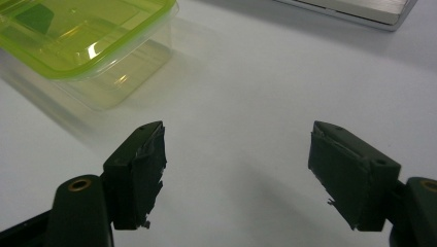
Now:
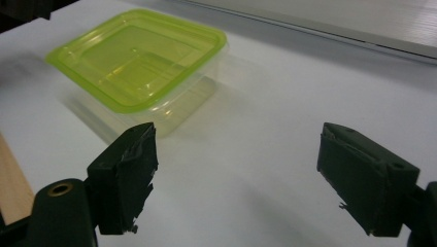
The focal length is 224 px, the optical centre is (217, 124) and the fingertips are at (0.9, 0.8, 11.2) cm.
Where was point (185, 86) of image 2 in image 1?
[128, 50]
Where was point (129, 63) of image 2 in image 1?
[67, 25]
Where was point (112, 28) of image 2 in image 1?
out of view
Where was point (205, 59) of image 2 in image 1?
[151, 20]
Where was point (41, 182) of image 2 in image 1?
out of view
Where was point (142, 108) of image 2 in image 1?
[79, 73]
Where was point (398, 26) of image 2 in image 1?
out of view
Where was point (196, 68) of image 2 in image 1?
[140, 30]
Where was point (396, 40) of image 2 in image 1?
[355, 6]
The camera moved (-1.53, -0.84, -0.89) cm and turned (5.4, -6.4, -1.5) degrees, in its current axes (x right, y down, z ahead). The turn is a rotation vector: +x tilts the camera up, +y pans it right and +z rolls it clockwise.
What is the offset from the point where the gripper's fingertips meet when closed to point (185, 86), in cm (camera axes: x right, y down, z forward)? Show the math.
Same point in image 1: (128, 50)
Lens distortion: small
Corrected for the turn = (128, 50) rotated by (-5.4, 6.4, 1.5) degrees = (159, 73)
Disparity in x = 159 - 185 = -26 px
Pixels from centre = 159 - 217 = -58 px
Depth = (focal length · move right - pixels from centre · move ahead) / disparity = (224 · (-1.53) - (-58) · (-0.89)) / (-26) = (-342.72 - 51.62) / (-26) = -394.34 / (-26) = 15.2 cm
Right of the camera = (x - centre x) · depth / focal length = (185 - 217) · 15.2 / 224 = -2.2 cm
Down from the camera = (y - centre y) · depth / focal length = (86 - 124) · 15.2 / 224 = -2.6 cm
Offset = (right, down, depth) - fingertips = (-2.2, -2.6, 15.2) - (0.9, 0.8, 11.2) = (-3.1, -3.4, 4.0) cm
Between the fingers? no
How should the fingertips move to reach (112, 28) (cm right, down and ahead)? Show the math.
Same point in image 1: out of view, so can't triangulate
Estimated depth ≈ 23.7 cm
Right of the camera = (x - centre x) · depth / focal length = (112 - 217) · 23.7 / 224 = -11.1 cm
Down from the camera = (y - centre y) · depth / focal length = (28 - 124) · 23.7 / 224 = -10.2 cm
Offset = (right, down, depth) - fingertips = (-11.1, -10.2, 23.7) - (0.9, 0.8, 11.2) = (-12.0, -11.0, 12.5) cm
Between the fingers? no
